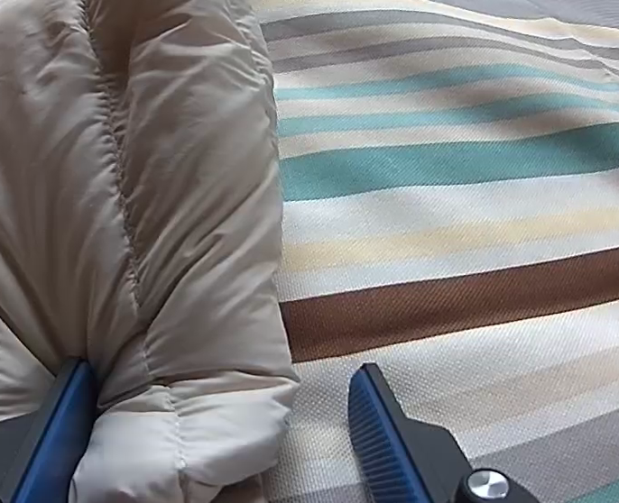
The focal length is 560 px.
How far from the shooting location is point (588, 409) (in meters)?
0.124

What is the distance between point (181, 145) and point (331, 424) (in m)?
0.068

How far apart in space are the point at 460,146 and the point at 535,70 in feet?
0.211

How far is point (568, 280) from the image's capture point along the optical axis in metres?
0.150

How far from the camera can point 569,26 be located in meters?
0.249

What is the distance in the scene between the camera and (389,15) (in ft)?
0.707

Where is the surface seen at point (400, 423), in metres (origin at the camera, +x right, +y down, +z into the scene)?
(0.018, 0.032, 0.100)

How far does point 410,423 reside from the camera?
0.100 m

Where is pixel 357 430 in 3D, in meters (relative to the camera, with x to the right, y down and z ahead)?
(0.011, 0.038, 0.115)

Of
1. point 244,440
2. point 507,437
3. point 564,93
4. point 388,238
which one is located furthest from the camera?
point 564,93

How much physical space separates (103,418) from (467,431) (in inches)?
3.12

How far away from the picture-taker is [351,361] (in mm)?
130

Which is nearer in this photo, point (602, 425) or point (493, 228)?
point (602, 425)

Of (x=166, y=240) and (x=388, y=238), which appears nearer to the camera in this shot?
(x=166, y=240)

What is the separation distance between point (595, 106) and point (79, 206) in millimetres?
194

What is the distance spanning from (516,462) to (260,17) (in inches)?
7.24

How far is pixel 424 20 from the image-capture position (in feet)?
0.706

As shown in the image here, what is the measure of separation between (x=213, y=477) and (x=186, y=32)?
0.302ft

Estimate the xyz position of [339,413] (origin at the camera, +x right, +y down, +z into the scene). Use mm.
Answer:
(7, 36, 122)

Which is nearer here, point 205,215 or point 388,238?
point 205,215

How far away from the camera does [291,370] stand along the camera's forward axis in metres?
0.107

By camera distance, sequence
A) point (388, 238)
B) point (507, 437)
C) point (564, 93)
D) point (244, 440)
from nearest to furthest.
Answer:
point (244, 440) → point (507, 437) → point (388, 238) → point (564, 93)

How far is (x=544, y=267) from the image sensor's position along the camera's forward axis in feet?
0.499
